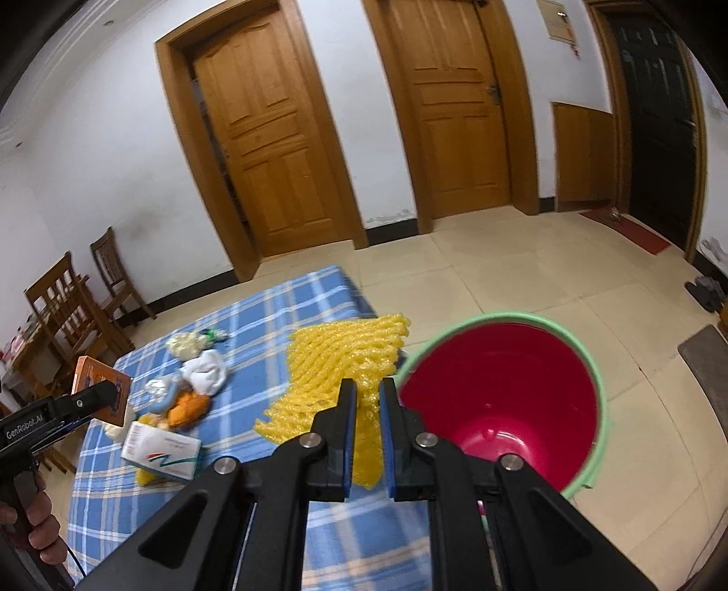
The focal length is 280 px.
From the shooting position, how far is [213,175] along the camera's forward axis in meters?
1.53

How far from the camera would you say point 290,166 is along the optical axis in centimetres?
169.1

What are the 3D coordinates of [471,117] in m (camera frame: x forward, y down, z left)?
(1.508, -1.413, -0.758)

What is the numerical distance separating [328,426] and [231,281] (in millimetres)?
2106

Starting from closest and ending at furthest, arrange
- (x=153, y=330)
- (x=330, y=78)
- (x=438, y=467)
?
(x=438, y=467)
(x=330, y=78)
(x=153, y=330)

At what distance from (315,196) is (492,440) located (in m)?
1.85

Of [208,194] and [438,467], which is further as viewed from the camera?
[208,194]

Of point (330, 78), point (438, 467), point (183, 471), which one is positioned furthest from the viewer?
point (330, 78)

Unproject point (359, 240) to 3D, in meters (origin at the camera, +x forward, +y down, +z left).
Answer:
(1.811, -0.497, 0.035)

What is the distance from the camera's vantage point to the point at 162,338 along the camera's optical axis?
0.46m

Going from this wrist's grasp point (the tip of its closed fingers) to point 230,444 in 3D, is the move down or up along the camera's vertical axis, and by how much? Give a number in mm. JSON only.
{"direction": "down", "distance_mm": 96}

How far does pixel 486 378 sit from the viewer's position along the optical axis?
374 mm

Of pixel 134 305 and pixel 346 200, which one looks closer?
pixel 346 200

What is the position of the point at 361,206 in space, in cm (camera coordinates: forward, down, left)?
(167.4, -68.9, 1.9)

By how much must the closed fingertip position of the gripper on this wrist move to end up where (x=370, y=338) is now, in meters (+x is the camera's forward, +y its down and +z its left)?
(0.028, -0.023, -0.002)

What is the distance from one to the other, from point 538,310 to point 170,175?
226.2cm

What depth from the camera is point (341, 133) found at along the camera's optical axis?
1.38 meters

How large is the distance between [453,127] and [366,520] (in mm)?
2112

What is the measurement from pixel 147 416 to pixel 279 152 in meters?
1.90

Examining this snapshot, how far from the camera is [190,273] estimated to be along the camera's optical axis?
6.071 ft

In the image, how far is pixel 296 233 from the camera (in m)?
2.02

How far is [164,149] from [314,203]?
119.1 cm

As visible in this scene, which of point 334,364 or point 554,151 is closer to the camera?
point 334,364

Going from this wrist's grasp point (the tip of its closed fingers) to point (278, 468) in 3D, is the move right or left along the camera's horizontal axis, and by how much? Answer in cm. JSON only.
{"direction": "left", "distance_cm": 2.4}

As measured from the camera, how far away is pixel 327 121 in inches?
51.95

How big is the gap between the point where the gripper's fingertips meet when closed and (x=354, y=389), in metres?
0.02

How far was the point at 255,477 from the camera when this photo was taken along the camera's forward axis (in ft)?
0.21
